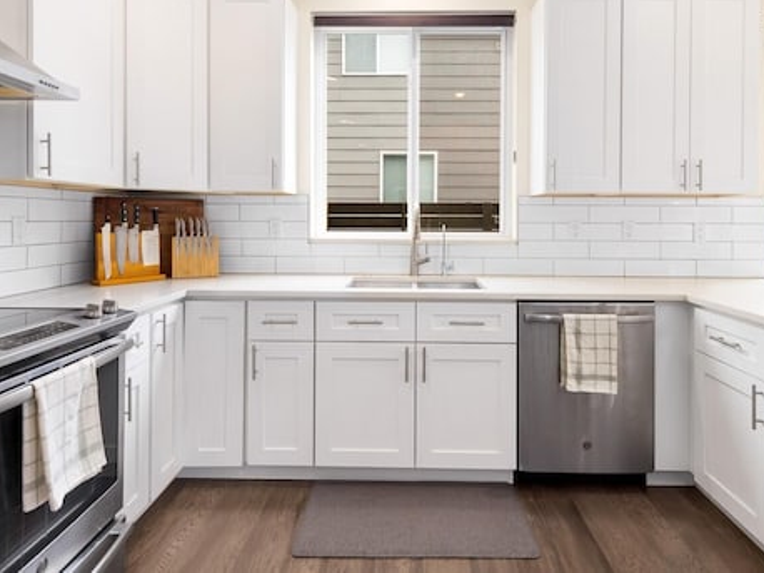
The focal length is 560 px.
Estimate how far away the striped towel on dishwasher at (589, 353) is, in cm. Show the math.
Opposite edges: (589, 313), (589, 393)
True size ~ 34.7 cm
Apparent size = 393 - 313 = 80 px
Depth = focal length * true size / apparent size = 560 * 34.7 / 80 = 242.9 cm
